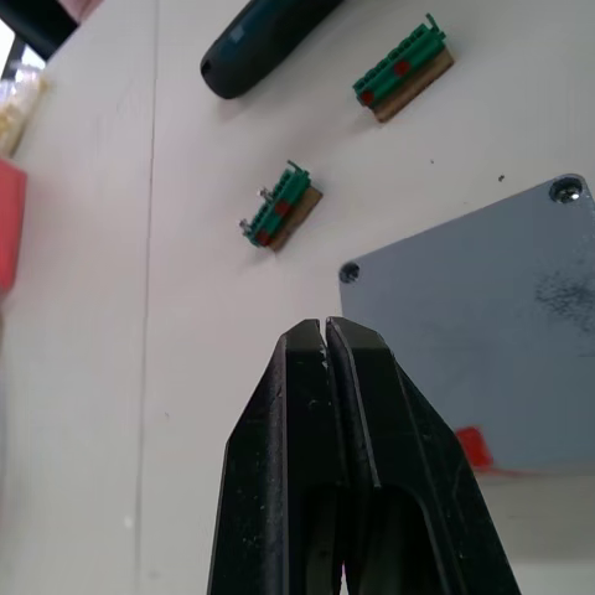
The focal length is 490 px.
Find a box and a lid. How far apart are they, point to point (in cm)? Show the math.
Box: at (505, 453), depth ≈ 11.1 cm
Lid: at (500, 327), depth ≈ 12.1 cm
Offset across the image ≈ 2.8 cm
Depth offset = 12.1 - 11.1 = 1.0 cm
Distance = √(offset across the image² + depth offset²) = √(2.8² + 1.0²) = 3.0 cm
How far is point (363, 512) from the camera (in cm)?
5.9
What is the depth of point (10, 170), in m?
0.530
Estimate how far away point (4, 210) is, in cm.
50.0
